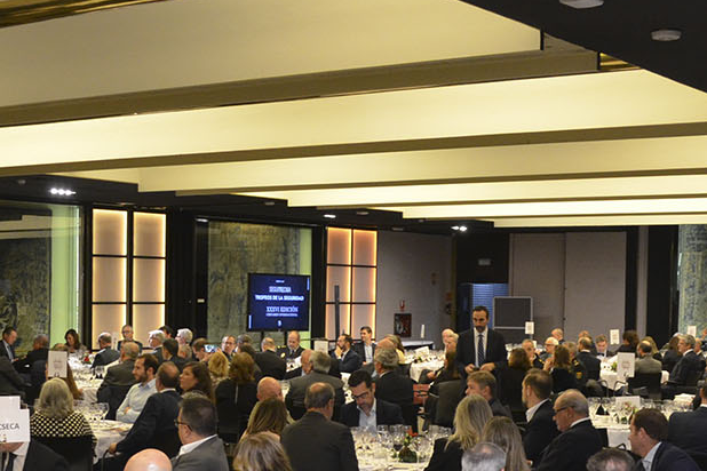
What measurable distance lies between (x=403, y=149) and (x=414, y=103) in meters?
0.87

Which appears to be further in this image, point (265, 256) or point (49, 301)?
point (265, 256)

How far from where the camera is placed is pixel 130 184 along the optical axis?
1649 centimetres

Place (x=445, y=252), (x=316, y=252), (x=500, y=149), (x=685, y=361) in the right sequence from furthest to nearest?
(x=445, y=252) → (x=316, y=252) → (x=685, y=361) → (x=500, y=149)

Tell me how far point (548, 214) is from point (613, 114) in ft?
38.7

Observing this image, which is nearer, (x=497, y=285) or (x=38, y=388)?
(x=38, y=388)

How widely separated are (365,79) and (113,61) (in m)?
1.75

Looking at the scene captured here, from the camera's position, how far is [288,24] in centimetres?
749

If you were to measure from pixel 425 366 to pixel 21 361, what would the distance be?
6.00 metres

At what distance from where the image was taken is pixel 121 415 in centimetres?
1087

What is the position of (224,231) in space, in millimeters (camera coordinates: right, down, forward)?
(-2155, -60, 21353)

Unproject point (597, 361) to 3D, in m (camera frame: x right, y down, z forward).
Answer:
(2.83, 1.48, 15.03)

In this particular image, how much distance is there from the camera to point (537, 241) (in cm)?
2625

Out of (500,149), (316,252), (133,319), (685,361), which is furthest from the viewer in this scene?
(316,252)

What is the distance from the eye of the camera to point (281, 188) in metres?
15.1

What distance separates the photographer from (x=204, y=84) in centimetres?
772

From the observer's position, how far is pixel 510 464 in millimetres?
6666

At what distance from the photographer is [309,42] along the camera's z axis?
7388 millimetres

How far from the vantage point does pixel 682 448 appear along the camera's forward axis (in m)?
8.35

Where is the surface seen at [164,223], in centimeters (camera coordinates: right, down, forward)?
(-296, -18, 1988)

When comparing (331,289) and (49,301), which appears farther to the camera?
(331,289)

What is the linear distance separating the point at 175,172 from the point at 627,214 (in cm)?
838

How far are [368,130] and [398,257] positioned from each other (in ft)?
50.5
